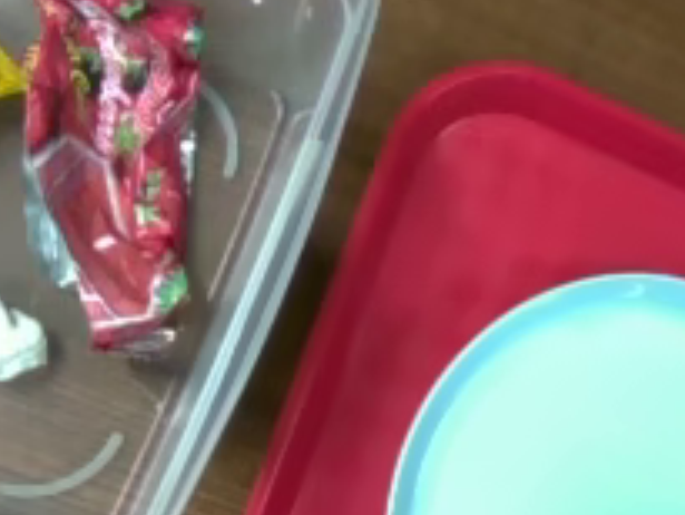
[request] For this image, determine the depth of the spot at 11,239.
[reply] 36.1 cm.
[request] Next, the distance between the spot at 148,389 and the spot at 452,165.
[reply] 12.7 cm.
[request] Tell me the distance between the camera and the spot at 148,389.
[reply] 35.9 cm.
